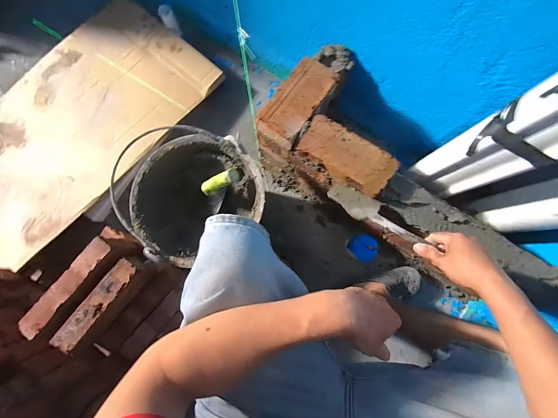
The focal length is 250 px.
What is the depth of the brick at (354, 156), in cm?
58.7
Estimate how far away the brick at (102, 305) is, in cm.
54.0
